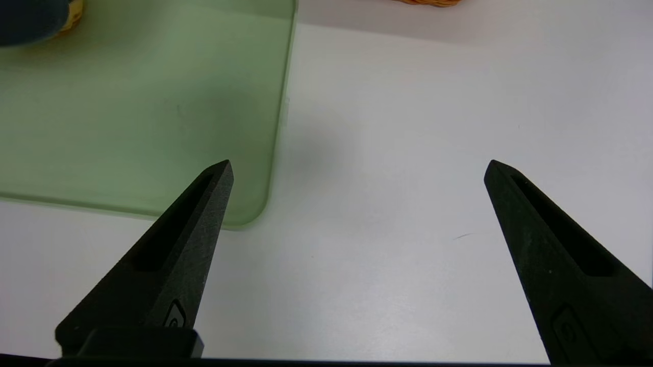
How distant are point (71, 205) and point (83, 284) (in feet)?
0.26

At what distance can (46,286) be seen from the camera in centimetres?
31.5

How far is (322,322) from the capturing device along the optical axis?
322 millimetres

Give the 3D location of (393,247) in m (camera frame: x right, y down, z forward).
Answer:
(0.065, 0.063, 0.333)

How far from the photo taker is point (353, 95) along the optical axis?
0.35 meters

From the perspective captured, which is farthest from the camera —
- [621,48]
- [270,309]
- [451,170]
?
[621,48]

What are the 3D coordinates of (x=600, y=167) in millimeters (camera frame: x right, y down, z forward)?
(291, -19, 352)

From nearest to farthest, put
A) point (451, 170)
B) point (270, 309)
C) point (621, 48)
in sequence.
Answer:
point (270, 309) → point (451, 170) → point (621, 48)

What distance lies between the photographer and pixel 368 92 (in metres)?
0.35

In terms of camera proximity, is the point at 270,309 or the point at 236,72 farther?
the point at 236,72

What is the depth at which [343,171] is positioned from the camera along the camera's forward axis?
34.0 centimetres

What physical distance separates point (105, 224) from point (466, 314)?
368 mm

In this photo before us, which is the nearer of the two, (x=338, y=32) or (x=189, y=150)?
(x=189, y=150)

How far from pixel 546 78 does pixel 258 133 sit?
1.046 feet

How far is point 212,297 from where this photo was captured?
1.052ft

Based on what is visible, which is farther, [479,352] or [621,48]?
[621,48]

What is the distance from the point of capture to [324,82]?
0.35m

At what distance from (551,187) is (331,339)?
0.907ft

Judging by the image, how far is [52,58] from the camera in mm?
339

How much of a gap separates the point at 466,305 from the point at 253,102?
0.30 meters

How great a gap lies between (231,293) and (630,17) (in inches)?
20.95

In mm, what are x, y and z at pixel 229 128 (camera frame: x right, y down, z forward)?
(-102, -59, 339)

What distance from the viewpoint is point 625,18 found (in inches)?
14.74
